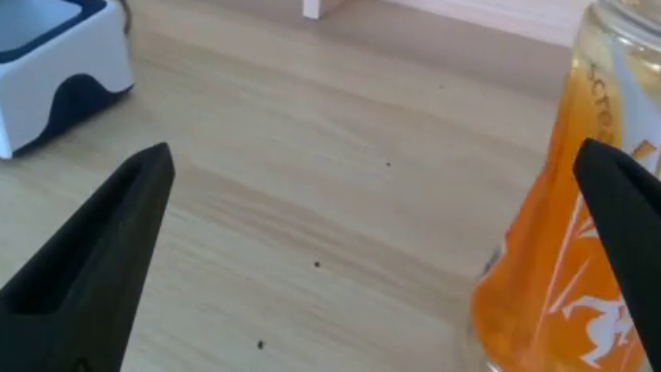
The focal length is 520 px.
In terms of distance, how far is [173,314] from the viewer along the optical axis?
0.794 feet

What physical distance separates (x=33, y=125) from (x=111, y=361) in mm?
278

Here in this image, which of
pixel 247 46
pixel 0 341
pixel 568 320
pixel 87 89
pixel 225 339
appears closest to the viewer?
pixel 0 341

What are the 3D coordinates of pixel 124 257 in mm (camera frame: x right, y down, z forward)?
(-35, 12, 90)

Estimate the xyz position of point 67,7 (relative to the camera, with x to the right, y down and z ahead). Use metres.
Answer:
(-0.173, -0.118, 0.345)

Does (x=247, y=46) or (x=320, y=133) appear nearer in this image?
(x=320, y=133)

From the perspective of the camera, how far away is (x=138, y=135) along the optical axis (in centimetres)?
34.6

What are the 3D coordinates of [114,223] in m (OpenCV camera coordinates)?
(-0.036, 0.006, 0.090)

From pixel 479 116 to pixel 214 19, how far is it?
0.893ft

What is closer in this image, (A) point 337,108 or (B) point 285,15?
(A) point 337,108

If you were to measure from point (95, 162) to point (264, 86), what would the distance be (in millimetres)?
145

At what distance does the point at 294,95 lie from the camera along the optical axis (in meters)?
0.407

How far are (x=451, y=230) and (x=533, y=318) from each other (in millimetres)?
110

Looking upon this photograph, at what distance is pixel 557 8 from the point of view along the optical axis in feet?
1.656

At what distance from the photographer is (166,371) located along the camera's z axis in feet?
0.723

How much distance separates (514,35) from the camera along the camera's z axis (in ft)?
1.744

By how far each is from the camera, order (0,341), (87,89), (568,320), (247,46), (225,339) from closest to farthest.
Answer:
(0,341), (568,320), (225,339), (87,89), (247,46)

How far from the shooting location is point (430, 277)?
0.886ft

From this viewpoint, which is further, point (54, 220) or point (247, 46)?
point (247, 46)

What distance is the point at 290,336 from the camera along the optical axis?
9.32 inches

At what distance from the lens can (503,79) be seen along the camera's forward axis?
455 millimetres

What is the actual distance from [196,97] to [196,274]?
17.4 cm

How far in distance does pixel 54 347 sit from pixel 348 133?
1.018ft
